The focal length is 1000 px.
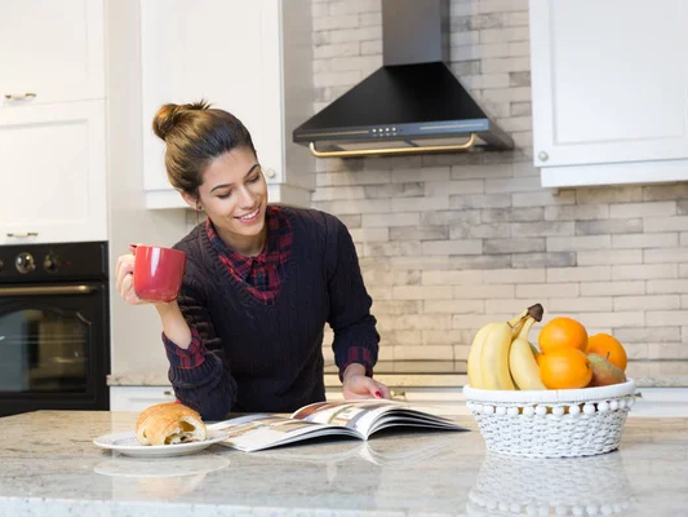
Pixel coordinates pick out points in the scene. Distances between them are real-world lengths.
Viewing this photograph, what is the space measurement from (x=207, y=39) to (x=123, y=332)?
111 cm

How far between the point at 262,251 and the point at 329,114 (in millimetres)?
1379

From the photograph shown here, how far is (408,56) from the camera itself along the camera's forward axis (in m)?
3.68

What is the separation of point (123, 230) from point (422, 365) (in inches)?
46.5

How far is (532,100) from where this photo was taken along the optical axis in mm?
3447

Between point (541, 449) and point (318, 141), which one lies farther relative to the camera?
point (318, 141)

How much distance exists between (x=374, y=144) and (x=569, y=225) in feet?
2.60

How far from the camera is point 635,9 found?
130 inches

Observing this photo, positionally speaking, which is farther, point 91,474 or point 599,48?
point 599,48

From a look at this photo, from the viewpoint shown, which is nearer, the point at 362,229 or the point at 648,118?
the point at 648,118

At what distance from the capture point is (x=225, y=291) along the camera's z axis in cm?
219

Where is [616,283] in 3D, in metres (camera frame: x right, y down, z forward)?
(0.99, 0.09, 3.62)

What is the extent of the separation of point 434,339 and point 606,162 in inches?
37.6

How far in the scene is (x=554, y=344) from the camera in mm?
1423

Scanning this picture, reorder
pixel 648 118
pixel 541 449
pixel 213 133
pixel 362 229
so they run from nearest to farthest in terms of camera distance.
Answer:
1. pixel 541 449
2. pixel 213 133
3. pixel 648 118
4. pixel 362 229

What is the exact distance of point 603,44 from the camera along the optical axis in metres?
3.32

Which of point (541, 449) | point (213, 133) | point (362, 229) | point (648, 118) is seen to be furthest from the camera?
point (362, 229)

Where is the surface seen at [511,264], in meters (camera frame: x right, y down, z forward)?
(0.62, 0.02, 3.72)

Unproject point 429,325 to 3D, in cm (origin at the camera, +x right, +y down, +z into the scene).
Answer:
(32, 25, 381)

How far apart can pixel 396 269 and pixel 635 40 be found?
1.21 meters

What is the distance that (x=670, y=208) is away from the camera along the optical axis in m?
3.57

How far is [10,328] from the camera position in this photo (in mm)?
3625

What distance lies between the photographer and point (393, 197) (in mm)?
3857
